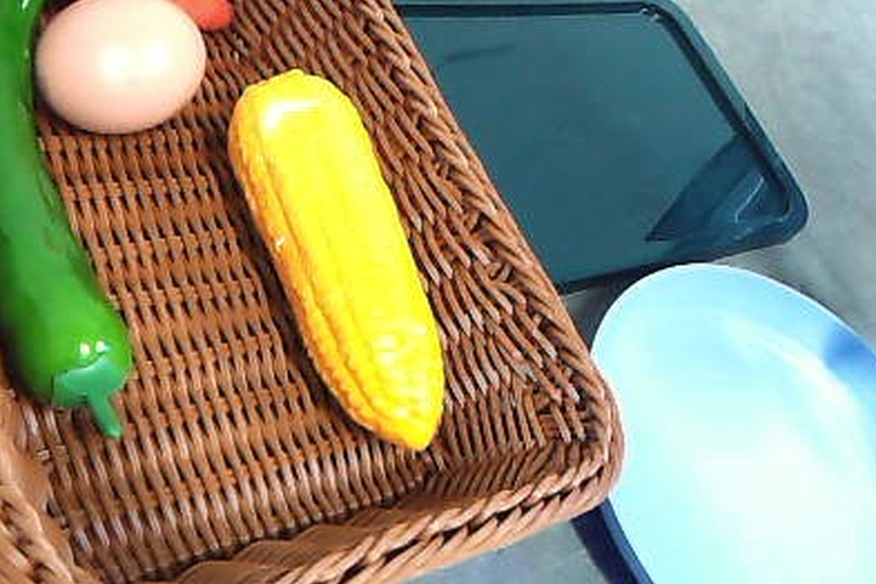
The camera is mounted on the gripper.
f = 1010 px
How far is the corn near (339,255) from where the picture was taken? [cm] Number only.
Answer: 32.1
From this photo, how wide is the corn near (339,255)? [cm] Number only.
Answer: 4.2
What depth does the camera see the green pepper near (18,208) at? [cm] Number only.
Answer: 29.2
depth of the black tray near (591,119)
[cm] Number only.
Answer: 50.0
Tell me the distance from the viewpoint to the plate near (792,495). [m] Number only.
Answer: 0.438
